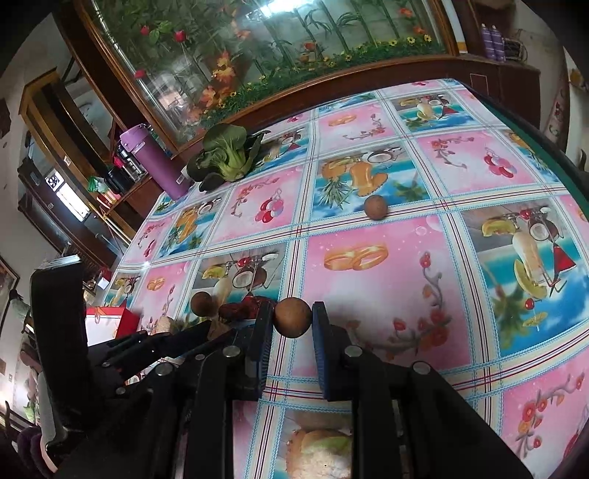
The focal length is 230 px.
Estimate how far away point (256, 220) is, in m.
0.279
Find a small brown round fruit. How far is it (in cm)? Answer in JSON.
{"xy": [293, 316], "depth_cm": 10.9}
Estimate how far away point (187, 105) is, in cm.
108.4
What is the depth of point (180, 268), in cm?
29.1
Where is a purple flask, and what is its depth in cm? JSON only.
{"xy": [138, 140], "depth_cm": 37.7}
